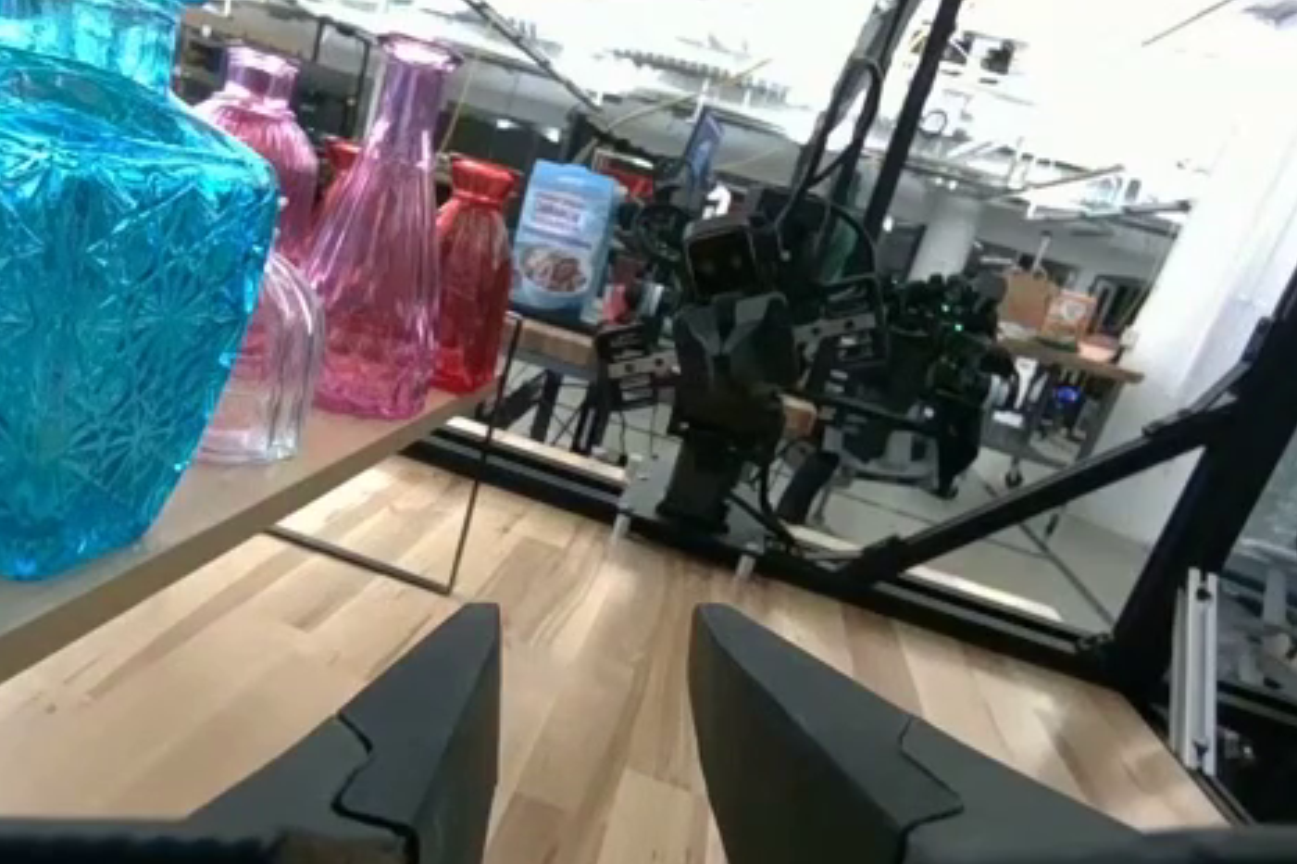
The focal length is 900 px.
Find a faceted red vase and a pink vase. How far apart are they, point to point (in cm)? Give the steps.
Faceted red vase: pixel (473, 226), depth ≈ 42.1 cm
Pink vase: pixel (373, 254), depth ≈ 36.6 cm
Difference in the image plane ≈ 4.6 cm
Depth difference = 42.1 − 36.6 = 5.5 cm
Straight-line distance = √(difference in the image plane² + depth difference²) = √(4.6² + 5.5²) = 7.2 cm
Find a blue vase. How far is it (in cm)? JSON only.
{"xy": [40, 215], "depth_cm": 15.2}
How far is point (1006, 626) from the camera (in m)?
0.737
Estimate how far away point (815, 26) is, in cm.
271.6
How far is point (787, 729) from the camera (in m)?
0.077
